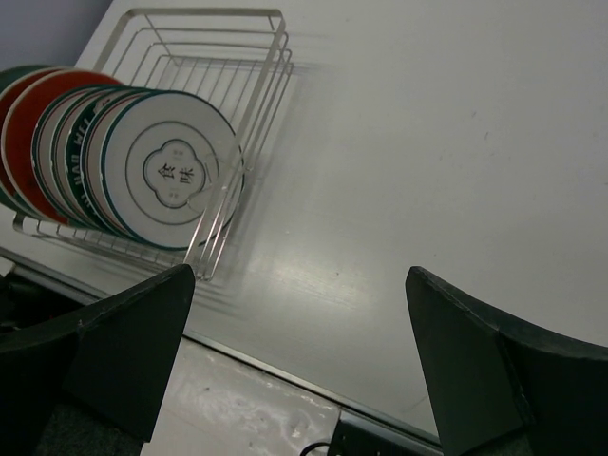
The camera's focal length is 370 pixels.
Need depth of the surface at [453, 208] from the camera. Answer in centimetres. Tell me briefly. Somewhere near 46.7 cm.
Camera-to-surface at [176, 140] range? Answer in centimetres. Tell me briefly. Maybe 46.7 cm.
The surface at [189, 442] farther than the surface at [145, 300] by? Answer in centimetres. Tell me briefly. Estimated 35.7 cm.
